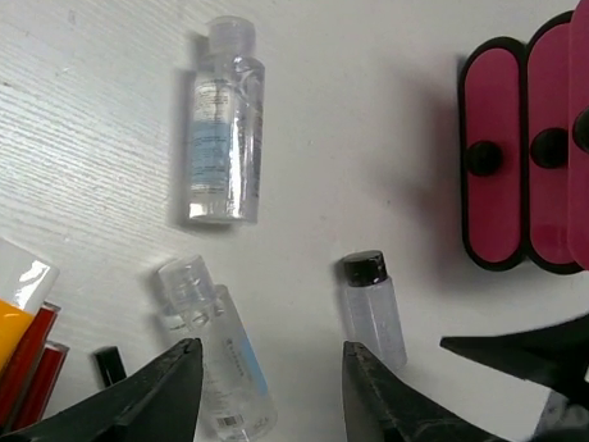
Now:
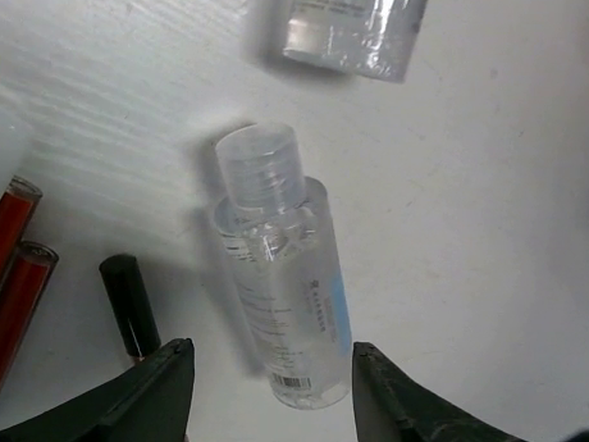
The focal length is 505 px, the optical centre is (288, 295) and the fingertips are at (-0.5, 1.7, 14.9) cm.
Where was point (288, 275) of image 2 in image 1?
[211, 338]
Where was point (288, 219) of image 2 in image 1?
[205, 302]
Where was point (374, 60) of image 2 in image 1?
[236, 213]
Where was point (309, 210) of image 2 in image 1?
[218, 299]
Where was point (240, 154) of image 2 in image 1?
[171, 270]
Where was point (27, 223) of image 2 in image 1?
[51, 326]
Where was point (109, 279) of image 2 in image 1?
[101, 360]
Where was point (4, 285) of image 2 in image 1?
[37, 368]
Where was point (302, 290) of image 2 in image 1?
[222, 346]
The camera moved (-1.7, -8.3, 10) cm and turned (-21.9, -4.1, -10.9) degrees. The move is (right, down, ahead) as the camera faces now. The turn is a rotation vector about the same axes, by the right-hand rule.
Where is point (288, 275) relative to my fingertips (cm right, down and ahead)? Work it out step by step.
In image 1: (211, 338)
Lens distortion: small
Without the rotation = (211, 338) rotated by (21.9, 4.1, 10.9) degrees = (257, 129)
Shift in y = 129 - 275 = -146 px
Pixels from centre = 129 - 295 = -166 px
Depth = (focal length * move down - pixels from centre * move ahead) / shift = (505 * (-8.3) - (-166) * 10) / (-146) = (-4191.5 - (-1660)) / (-146) = -2531.5 / (-146) = 17.3 cm
Right of the camera = (x - centre x) * depth / focal length = (288 - 288) * 17.3 / 505 = 0.0 cm
Down from the camera = (y - centre y) * depth / focal length = (275 - 295) * 17.3 / 505 = -0.7 cm
From the fingertips = (right, down, depth) - fingertips = (0.0, -0.7, 17.3) - (-0.5, 1.7, 14.9) = (0.5, -2.4, 2.4) cm
Between the fingers? no
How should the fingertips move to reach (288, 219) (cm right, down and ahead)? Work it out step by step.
In image 1: (205, 302)
Lens distortion: small
Without the rotation = (205, 302) rotated by (21.9, 4.1, 10.9) degrees = (257, 88)
Shift in y = 88 - 219 = -131 px
Pixels from centre = 88 - 295 = -207 px
Depth = (focal length * move down - pixels from centre * move ahead) / shift = (505 * (-8.3) - (-207) * 10) / (-131) = (-4191.5 - (-2070)) / (-131) = -2121.5 / (-131) = 16.2 cm
Right of the camera = (x - centre x) * depth / focal length = (288 - 288) * 16.2 / 505 = 0.0 cm
Down from the camera = (y - centre y) * depth / focal length = (219 - 295) * 16.2 / 505 = -2.4 cm
From the fingertips = (right, down, depth) - fingertips = (0.0, -2.4, 16.2) - (-0.5, 1.7, 14.9) = (0.5, -4.1, 1.3) cm
Between the fingers? no
